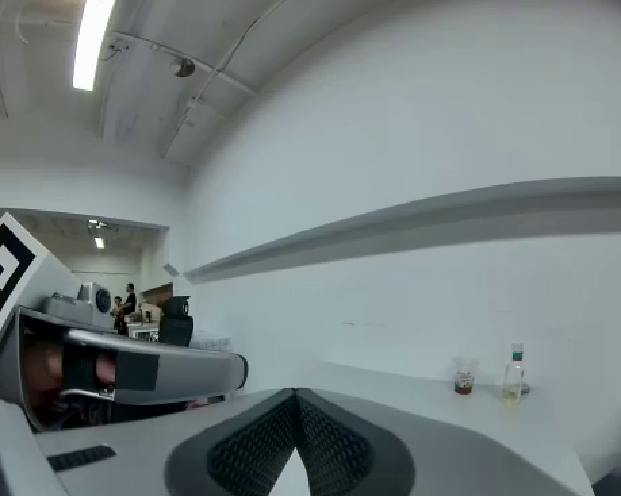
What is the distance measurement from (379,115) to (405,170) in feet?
1.159

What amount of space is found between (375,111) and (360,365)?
50.16 inches

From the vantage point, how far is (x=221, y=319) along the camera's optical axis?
185.2 centimetres

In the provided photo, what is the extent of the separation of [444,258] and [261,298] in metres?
1.213

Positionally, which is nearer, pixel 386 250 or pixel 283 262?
pixel 386 250

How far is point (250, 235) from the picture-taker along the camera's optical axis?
1.431 meters

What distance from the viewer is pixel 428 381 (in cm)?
67.4

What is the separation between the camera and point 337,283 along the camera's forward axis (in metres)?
1.094

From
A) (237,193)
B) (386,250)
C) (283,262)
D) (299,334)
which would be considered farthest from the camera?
(237,193)

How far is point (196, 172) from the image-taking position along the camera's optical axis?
2.528m

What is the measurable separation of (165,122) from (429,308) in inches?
130.95

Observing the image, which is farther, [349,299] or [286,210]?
[286,210]

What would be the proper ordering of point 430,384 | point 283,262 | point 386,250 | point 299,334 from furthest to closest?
1. point 283,262
2. point 299,334
3. point 386,250
4. point 430,384

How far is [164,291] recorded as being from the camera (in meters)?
3.266

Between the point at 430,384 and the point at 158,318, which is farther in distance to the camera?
the point at 158,318

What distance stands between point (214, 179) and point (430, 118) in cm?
199.6

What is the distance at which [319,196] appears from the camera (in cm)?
108.4

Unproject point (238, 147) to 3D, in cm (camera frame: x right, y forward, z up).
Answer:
(-64.6, 181.1, 95.1)

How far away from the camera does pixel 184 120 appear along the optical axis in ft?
6.566

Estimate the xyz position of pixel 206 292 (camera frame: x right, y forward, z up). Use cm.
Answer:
(-120.0, 215.0, -48.5)

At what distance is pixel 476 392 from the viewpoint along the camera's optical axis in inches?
20.26

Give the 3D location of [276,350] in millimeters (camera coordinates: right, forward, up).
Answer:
(-235, 1303, -715)

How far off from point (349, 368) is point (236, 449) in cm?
103.0
